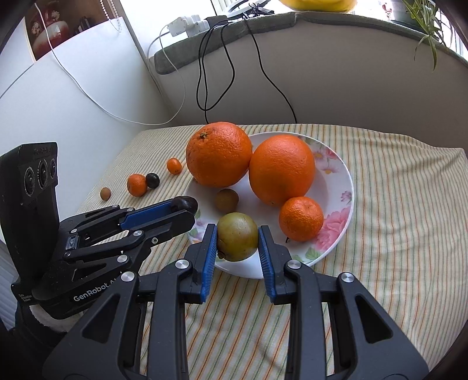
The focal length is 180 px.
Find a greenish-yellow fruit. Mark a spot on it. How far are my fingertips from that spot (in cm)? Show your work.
Where the fingertips would meet: at (236, 234), depth ~ 12.9 cm
Greenish-yellow fruit: at (237, 231), depth ~ 11.3 cm
Ahead = object depth - fingertip depth = 11.3 - 12.9 = -1.6 cm
Right of the fingertips ~ 0.1 cm
Down from the fingertips ~ -0.7 cm
Total distance = sqrt(ahead**2 + right**2 + down**2) = sqrt((-1.6)**2 + 0.1**2 + (-0.7)**2) = 1.7 cm
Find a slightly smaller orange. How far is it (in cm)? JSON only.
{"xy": [301, 215], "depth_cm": 12.9}
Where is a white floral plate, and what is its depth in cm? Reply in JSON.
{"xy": [332, 189], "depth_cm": 16.2}
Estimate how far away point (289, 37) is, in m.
0.263
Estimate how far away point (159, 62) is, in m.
0.411
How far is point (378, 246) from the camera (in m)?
0.127
